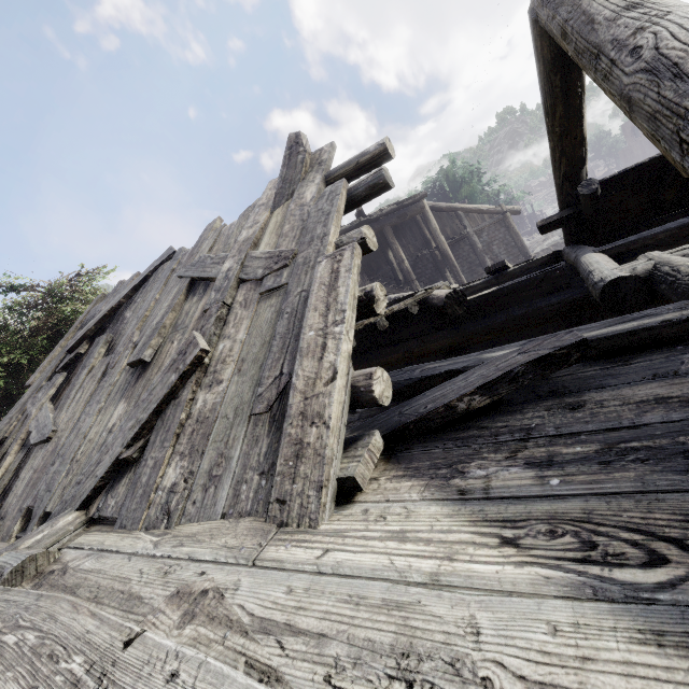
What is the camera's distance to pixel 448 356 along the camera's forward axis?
266 inches

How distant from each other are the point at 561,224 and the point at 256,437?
672cm

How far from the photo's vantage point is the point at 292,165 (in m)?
4.37

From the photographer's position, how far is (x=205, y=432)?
103 inches

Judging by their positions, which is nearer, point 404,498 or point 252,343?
point 404,498

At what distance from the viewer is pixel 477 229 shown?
2005 centimetres

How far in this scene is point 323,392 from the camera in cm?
203

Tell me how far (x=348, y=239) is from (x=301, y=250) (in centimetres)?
49

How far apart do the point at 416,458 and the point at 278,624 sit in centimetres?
99

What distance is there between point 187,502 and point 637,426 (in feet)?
8.29

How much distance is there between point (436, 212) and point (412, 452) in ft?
67.1

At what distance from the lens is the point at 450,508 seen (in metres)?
1.40

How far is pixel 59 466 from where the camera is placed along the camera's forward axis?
3.81 meters

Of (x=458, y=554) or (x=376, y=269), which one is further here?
(x=376, y=269)

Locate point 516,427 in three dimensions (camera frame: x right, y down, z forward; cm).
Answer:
(88, 43, 178)

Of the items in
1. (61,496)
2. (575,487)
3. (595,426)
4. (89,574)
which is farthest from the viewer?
(61,496)

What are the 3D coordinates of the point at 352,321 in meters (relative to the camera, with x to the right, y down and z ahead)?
(0.05, -0.15, 2.30)

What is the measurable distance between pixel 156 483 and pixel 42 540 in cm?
112

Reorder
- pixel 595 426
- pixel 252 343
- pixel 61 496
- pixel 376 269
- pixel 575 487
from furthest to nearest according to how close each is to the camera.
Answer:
pixel 376 269 > pixel 61 496 > pixel 252 343 > pixel 595 426 > pixel 575 487

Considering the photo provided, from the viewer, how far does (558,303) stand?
5586 millimetres

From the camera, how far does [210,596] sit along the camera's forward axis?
145cm

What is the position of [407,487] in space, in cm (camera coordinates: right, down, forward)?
(30, 69, 166)

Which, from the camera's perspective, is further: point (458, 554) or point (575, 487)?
point (575, 487)
